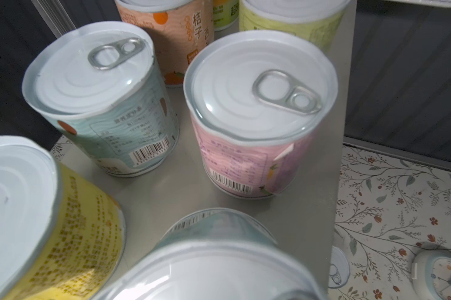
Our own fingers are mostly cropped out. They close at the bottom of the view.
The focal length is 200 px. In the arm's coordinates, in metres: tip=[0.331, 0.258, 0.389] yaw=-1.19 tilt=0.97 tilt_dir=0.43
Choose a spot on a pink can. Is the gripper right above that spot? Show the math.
Pink can: pixel (255, 120)
Where the gripper would land: (229, 294)
Gap right in the image ~ 0.021 m
Gap up in the image ~ 0.066 m
Image right, in the arm's axes = (cos(yaw), sin(yaw)) = (cos(-1.19), sin(-1.19)) = (0.372, -0.928)
Image up, in the arm's axes = (-sin(yaw), cos(yaw)) = (0.928, 0.372)
Move = gap right * image right + gap up * image up = 0.021 * (0.372, -0.928) + 0.066 * (0.928, 0.372) = (0.069, 0.005) m
Goal = tip + move = (0.331, 0.258) + (0.069, 0.005) = (0.400, 0.263) m
Distance to move = sqrt(0.069**2 + 0.005**2) = 0.069 m
Lined up (within 0.02 m)? 0.069 >= 0.02, so no
